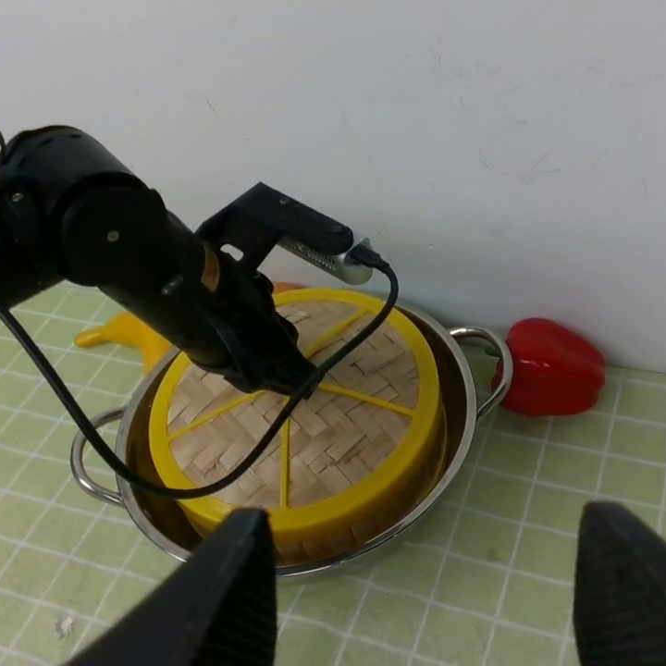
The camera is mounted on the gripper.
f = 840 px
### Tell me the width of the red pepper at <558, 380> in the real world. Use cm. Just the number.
7.6

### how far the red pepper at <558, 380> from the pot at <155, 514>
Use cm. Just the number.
32.3

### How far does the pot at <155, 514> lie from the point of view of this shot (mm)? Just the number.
615

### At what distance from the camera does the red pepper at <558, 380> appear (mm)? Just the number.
666

